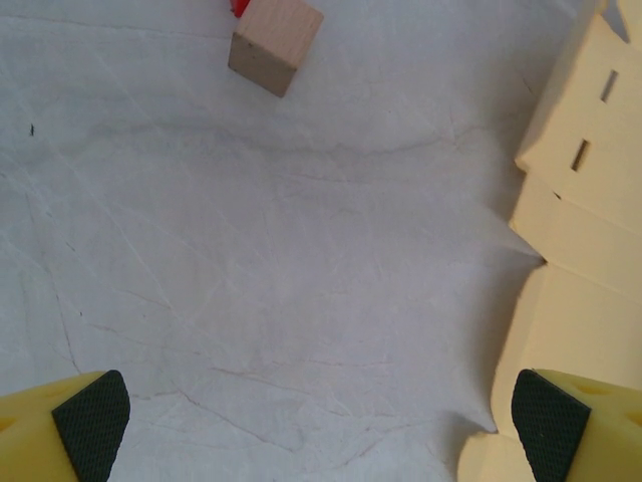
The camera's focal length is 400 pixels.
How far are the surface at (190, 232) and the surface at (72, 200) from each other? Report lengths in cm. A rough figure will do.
5 cm.
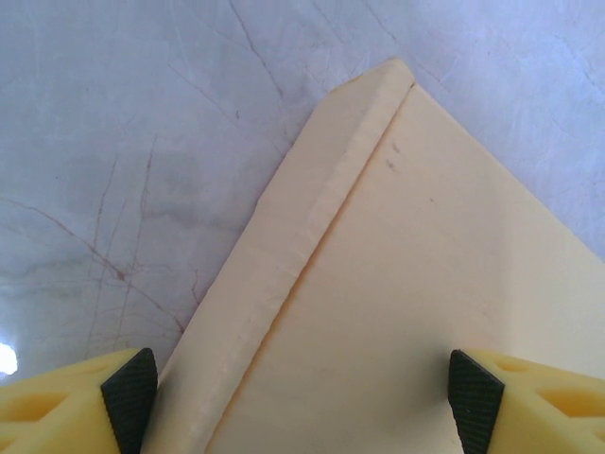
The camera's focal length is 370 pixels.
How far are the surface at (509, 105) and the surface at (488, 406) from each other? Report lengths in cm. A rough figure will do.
12 cm.
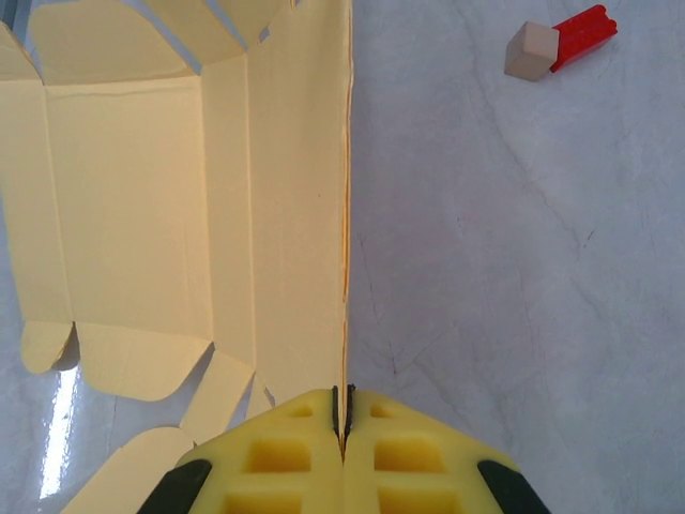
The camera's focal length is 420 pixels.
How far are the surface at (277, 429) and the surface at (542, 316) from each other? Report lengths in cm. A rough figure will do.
31 cm.
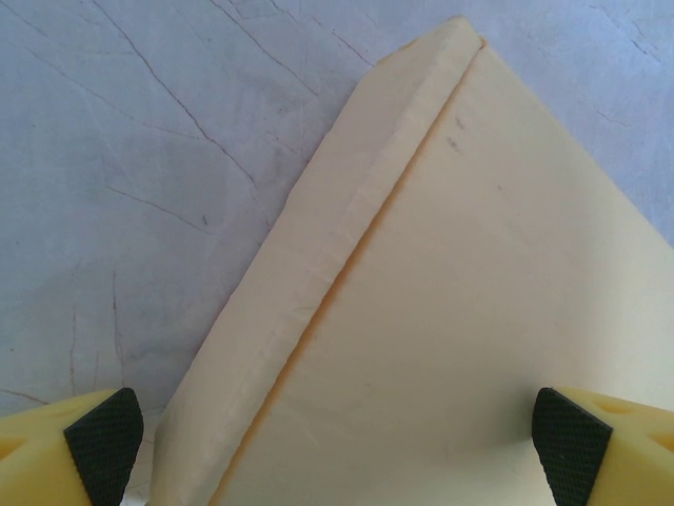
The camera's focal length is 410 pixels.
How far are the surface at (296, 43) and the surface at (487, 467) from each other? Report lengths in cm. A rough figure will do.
11 cm.
